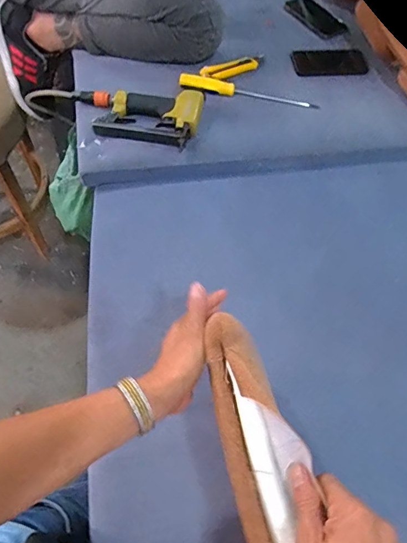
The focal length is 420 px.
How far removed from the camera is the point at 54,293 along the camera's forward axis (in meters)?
1.573

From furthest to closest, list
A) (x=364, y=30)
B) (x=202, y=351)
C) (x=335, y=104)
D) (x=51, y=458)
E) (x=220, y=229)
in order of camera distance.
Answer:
(x=364, y=30), (x=335, y=104), (x=220, y=229), (x=202, y=351), (x=51, y=458)

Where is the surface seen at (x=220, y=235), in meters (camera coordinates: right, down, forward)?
(0.030, -0.064, 0.763)

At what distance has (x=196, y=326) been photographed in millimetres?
436

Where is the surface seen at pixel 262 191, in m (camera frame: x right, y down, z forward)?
(0.113, -0.151, 0.807)

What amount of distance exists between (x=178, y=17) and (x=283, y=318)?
62.3cm

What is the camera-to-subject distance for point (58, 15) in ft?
2.990

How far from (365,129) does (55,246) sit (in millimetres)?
1193

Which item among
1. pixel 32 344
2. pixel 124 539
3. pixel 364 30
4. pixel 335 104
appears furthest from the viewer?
pixel 32 344

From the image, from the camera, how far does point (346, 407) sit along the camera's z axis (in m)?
0.648

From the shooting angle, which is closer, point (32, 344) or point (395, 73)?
point (395, 73)

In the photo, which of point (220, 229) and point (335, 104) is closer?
point (220, 229)

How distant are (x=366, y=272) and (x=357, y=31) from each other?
61.8 cm

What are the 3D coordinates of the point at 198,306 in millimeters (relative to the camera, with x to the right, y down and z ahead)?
(-5, 37, 454)

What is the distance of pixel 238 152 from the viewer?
82.8cm

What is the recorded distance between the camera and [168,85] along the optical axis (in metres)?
0.919

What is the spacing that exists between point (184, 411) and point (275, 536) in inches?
10.18

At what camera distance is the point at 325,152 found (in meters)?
0.841

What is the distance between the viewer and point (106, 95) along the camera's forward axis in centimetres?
83.6

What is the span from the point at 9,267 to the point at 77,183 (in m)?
0.743

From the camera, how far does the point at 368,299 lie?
73.6cm

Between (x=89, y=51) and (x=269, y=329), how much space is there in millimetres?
718

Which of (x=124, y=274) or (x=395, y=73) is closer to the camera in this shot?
(x=124, y=274)
